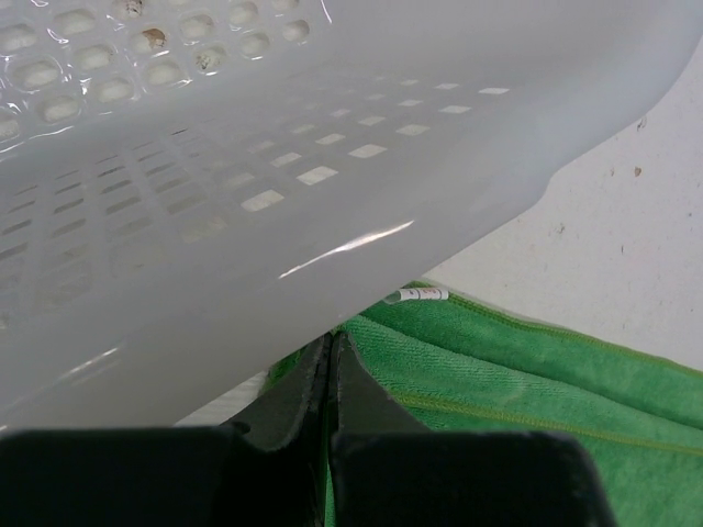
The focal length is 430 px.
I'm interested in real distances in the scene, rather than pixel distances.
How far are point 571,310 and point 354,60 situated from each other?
0.609ft

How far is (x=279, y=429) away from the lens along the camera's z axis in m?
0.07

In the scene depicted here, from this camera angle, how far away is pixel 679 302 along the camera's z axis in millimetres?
301

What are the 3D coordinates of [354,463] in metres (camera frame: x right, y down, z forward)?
(0.000, 0.015, 0.032)

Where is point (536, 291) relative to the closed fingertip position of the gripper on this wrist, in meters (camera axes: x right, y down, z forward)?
(0.105, -0.011, 0.084)

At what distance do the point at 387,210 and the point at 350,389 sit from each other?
0.04 metres

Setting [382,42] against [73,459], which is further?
[382,42]

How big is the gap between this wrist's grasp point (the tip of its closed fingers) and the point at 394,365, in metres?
0.05

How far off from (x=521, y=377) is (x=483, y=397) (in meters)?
0.03

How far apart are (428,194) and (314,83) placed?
3.53 inches

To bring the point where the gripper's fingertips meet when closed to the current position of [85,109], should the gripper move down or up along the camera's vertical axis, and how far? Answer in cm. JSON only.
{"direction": "up", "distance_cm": 7.2}

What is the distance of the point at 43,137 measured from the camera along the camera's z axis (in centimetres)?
12.5

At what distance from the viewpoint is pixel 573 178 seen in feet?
0.75

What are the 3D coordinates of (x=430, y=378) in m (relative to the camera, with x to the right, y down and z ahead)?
(0.034, 0.053, 0.203)

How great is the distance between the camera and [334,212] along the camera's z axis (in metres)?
0.08

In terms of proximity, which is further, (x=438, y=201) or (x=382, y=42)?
(x=382, y=42)

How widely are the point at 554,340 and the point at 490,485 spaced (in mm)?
239

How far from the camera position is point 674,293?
29.7 cm

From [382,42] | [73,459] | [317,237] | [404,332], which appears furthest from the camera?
[404,332]

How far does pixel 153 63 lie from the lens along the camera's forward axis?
0.13m

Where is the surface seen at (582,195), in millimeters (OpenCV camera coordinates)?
(124, -39, 235)

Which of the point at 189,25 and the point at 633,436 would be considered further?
the point at 633,436

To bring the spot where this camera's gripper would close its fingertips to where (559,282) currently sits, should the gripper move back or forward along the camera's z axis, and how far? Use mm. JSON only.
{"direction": "forward", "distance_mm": 92}

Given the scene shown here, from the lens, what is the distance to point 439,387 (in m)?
0.21

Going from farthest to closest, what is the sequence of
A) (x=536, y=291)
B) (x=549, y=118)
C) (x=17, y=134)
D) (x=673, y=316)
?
(x=673, y=316) > (x=536, y=291) > (x=17, y=134) > (x=549, y=118)

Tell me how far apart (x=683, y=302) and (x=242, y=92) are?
327 millimetres

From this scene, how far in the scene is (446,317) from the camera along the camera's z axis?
20.6 cm
